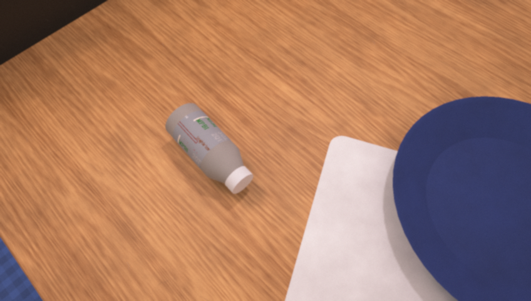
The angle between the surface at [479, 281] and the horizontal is 27 degrees.
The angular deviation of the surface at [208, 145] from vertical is 81 degrees.
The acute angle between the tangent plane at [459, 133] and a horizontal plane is 27 degrees.
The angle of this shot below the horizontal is 64 degrees.
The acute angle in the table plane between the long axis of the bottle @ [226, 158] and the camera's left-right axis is 48 degrees.
